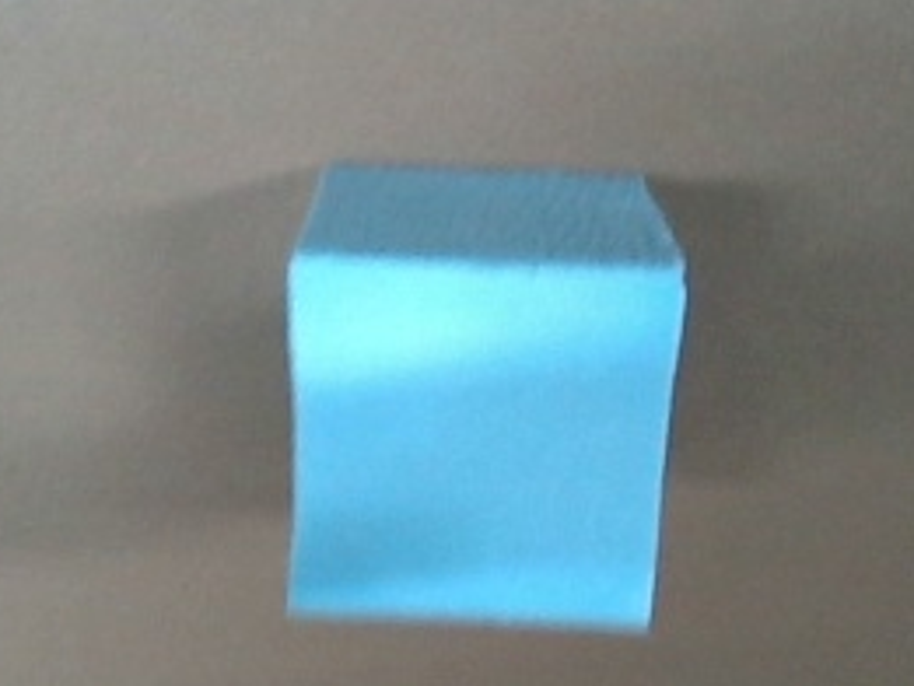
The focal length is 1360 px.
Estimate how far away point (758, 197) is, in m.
0.249
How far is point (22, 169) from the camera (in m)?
0.250
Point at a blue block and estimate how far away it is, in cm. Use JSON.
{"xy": [485, 323], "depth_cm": 19.4}
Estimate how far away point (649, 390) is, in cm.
19.8
